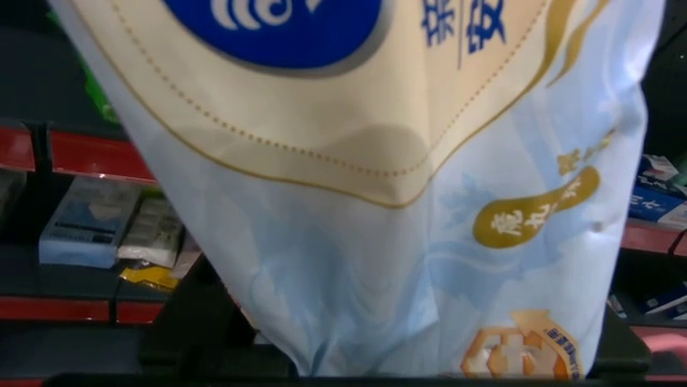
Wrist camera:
Prompt: What's the distance to the surface at [30, 248] from the camera position? Measure in centimeters. Just the number.
Response: 63.8

Prompt: How much farther from the camera is the surface at [669, 57] than the surface at [17, 103]? Measure in centimeters. Just the number.
Response: 34.3

Prompt: The surface at [92, 159] is it farther from camera than the surface at [634, 290]?
Response: nope

Prompt: Looking at this photo, is the surface at [643, 318] or the surface at [69, 134] farther from where the picture was taken?
Response: surface at [643, 318]

